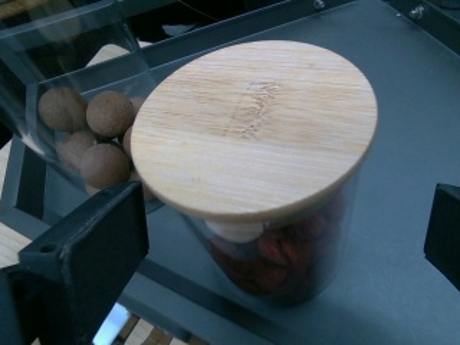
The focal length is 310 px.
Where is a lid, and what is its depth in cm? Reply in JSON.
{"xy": [255, 124], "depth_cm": 8.2}
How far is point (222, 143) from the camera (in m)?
0.079
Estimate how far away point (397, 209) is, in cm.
15.5
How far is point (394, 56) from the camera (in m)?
0.222
